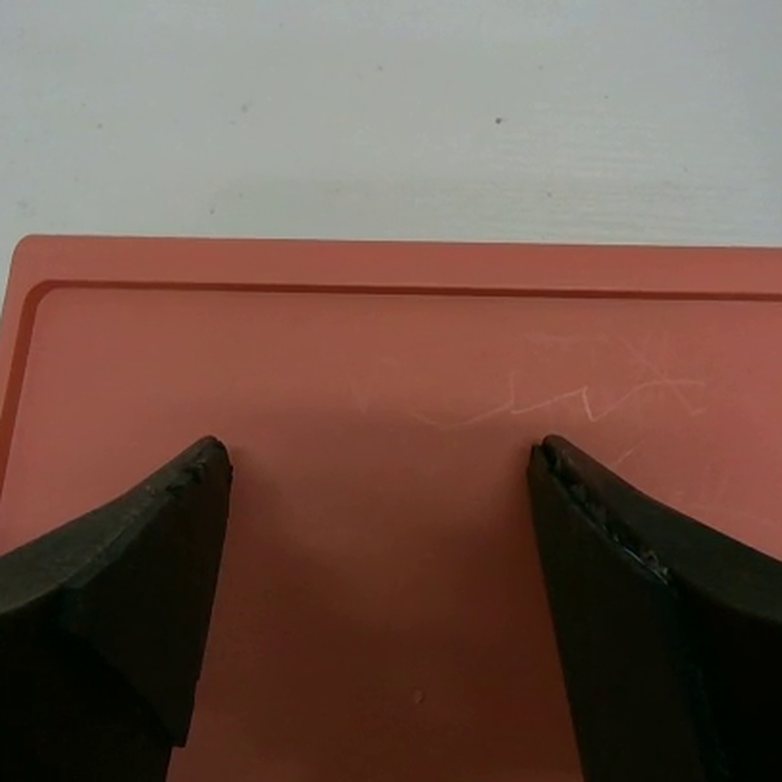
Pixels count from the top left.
The orange-red tray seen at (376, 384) is located 1.6 centimetres from the end effector's fingertips.
